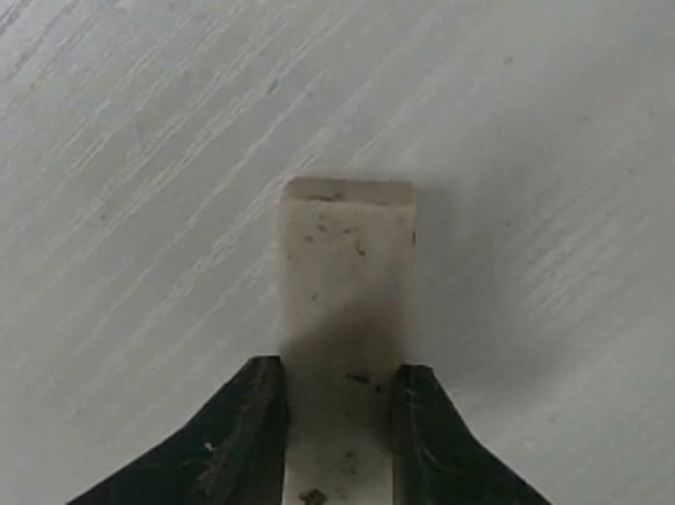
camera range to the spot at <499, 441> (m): 0.154
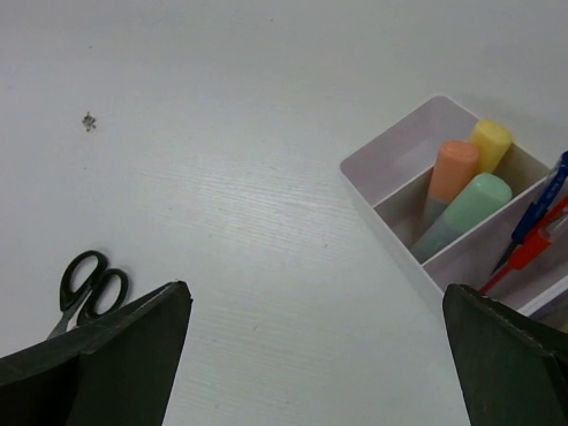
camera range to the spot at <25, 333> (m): 0.425
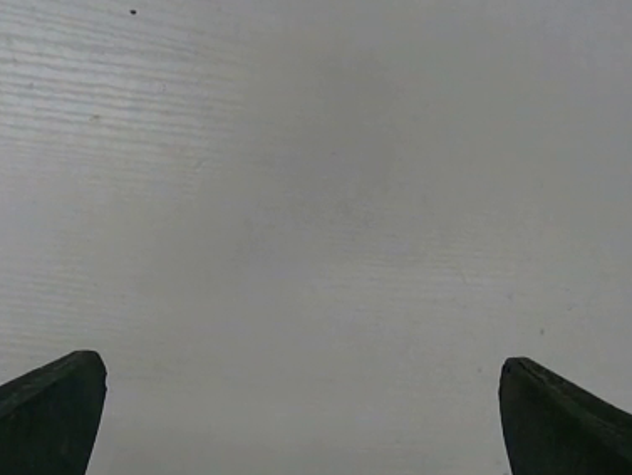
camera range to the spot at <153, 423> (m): 0.271
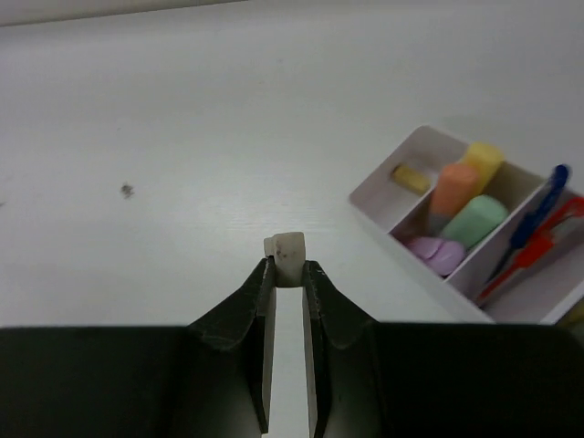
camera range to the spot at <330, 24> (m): 0.419
